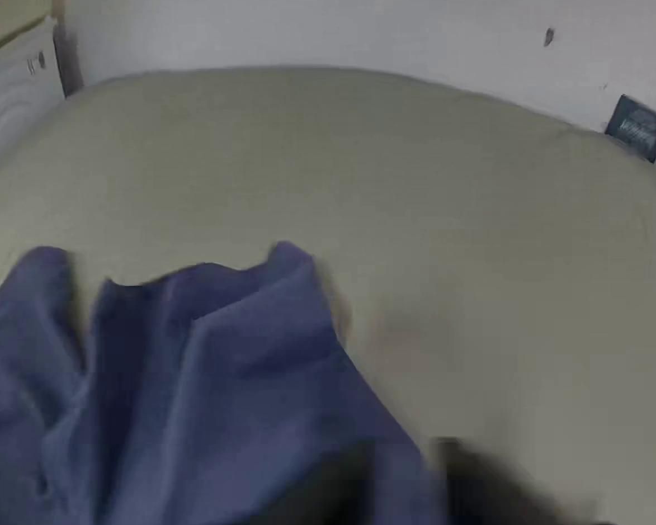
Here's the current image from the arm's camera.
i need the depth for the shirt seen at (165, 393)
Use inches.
5.9 in.

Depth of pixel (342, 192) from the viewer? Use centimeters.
27.4 cm.

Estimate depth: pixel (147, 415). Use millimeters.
141 mm.

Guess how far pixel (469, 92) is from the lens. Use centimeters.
56.2 cm.

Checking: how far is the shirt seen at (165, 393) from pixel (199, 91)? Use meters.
0.573 m.

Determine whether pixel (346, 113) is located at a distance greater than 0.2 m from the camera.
Yes.

